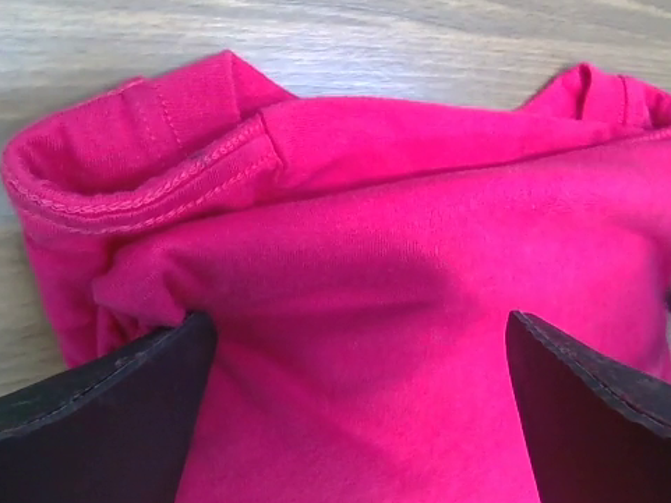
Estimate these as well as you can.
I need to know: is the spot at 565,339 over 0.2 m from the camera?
No.
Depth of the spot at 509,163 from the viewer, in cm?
Estimated at 18.9 cm.
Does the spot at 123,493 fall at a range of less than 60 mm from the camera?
No.
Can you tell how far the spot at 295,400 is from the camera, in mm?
That's 156 mm.
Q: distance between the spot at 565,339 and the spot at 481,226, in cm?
Estimated: 6.0 cm.
